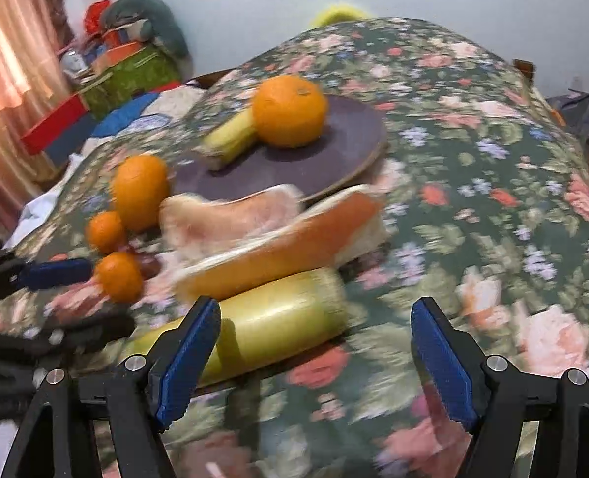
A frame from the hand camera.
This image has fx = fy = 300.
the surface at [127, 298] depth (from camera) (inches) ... 7.4
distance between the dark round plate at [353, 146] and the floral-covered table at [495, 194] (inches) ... 4.8
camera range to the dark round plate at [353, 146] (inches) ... 9.4
